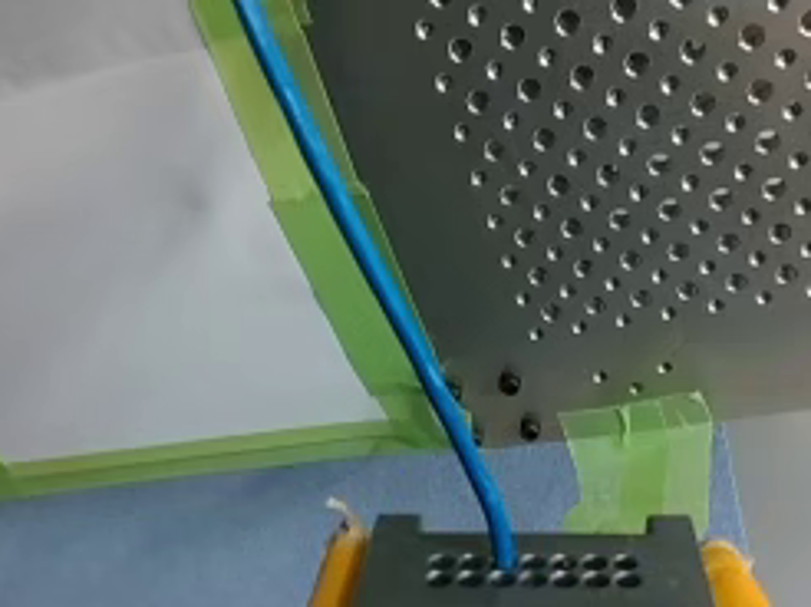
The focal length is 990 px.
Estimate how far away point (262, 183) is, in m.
0.410
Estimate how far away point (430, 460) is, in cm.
62.0
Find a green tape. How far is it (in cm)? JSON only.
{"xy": [641, 443], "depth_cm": 48.5}
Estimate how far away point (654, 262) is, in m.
0.412
